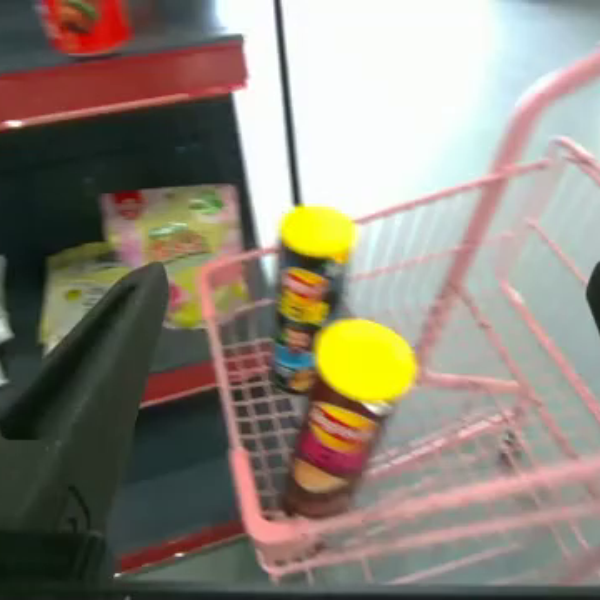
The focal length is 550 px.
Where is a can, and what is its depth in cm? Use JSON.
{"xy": [319, 230], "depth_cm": 46.5}
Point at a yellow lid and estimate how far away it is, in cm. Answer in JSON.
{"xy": [365, 359], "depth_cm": 34.9}
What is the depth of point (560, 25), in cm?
282.4
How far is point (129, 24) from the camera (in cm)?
44.7
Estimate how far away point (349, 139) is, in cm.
214.1
